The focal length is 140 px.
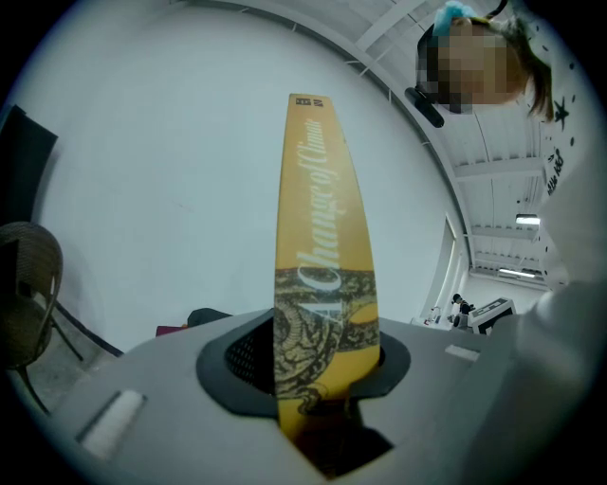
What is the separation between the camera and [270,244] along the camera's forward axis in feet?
2.038

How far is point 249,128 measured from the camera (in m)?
0.537

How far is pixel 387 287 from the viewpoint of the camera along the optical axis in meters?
0.969

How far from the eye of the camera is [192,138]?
0.442 m

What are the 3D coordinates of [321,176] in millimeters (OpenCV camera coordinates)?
(12, -41, 88)

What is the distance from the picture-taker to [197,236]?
19.58 inches

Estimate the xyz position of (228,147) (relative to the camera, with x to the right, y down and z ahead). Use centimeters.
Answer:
(-32.4, -40.4, 51.2)

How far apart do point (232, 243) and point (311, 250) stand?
1.866ft

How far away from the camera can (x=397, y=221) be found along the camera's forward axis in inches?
37.50

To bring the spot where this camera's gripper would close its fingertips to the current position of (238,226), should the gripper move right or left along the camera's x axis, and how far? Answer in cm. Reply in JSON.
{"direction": "left", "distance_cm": 27.6}

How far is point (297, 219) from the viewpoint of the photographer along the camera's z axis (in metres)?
0.076

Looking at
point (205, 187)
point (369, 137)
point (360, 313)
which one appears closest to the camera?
point (360, 313)

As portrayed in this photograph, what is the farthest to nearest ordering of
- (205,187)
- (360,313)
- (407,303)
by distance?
(407,303) → (205,187) → (360,313)

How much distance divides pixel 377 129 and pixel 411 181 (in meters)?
0.535

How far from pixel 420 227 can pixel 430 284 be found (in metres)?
0.853

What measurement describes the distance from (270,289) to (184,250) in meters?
0.407

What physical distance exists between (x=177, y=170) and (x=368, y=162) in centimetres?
102.1

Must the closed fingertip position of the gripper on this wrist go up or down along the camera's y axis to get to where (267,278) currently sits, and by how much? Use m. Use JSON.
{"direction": "down", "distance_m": 0.121}

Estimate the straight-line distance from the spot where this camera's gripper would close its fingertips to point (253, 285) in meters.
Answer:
0.561

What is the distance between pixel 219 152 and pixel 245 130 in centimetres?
15.9

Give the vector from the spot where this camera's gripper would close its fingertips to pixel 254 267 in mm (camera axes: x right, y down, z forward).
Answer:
(-219, 65, 489)

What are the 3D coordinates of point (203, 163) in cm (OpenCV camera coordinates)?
(-41.3, -32.0, 47.9)

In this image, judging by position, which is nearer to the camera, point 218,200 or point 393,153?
point 218,200

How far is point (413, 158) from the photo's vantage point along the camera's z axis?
1042mm

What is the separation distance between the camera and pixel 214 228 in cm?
52.3

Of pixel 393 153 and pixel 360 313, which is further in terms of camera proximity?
pixel 393 153

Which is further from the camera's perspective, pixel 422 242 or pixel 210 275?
pixel 422 242
